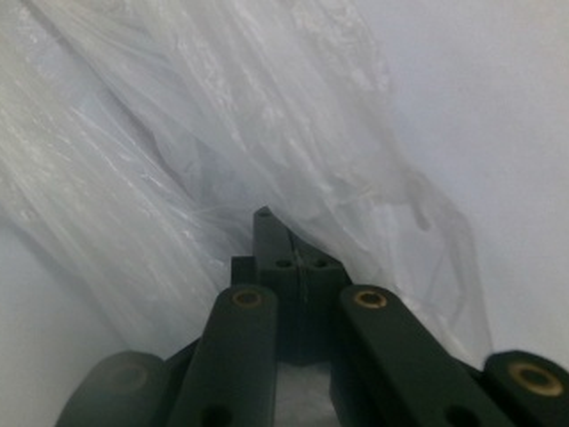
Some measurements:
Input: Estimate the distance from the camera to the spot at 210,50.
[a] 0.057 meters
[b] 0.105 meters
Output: [b] 0.105 meters
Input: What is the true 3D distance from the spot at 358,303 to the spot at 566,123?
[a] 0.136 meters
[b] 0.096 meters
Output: [a] 0.136 meters
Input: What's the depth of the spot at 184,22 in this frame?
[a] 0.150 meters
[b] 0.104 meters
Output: [b] 0.104 meters
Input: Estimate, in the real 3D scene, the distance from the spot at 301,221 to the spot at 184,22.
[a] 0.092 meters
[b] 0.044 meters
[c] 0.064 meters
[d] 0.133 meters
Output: [c] 0.064 meters
